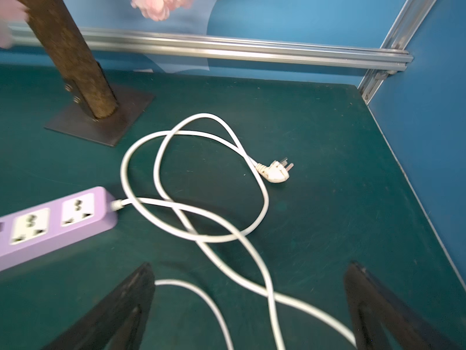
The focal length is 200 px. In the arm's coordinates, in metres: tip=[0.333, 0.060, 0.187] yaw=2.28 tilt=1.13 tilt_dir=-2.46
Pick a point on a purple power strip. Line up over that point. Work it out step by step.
Purple power strip: at (21, 236)
Going straight down, the gripper lands at: (239, 308)
Error right in the image ~ -0.265 m
Error up in the image ~ 0.060 m
Image right, in the arm's axes = (cos(yaw), sin(yaw)) = (cos(2.28), sin(2.28)) = (-0.651, 0.759)
Image up, in the arm's axes = (-sin(yaw), cos(yaw)) = (-0.759, -0.651)
Move = error right * image right + error up * image up = -0.265 * (-0.651, 0.759) + 0.060 * (-0.759, -0.651) = (0.127, -0.240) m
New position = tip + move = (0.333, 0.060) + (0.127, -0.240) = (0.460, -0.180) m
Distance to move = sqrt(0.127**2 + (-0.240)**2) = 0.272 m
Lined up before moving (within 0.02 m)? 0.272 >= 0.02, so no
